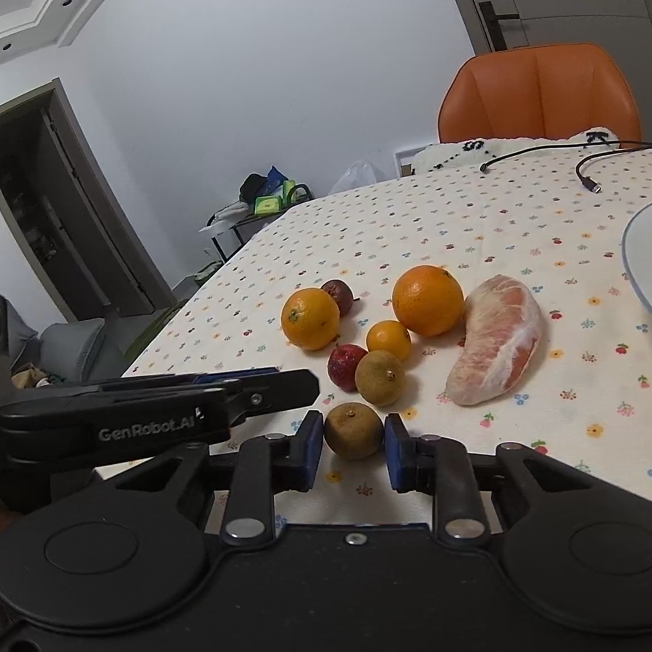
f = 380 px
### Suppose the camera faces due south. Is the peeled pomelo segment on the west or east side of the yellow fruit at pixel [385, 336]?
west

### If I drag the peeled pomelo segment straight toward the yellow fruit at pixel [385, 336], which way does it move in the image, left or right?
left

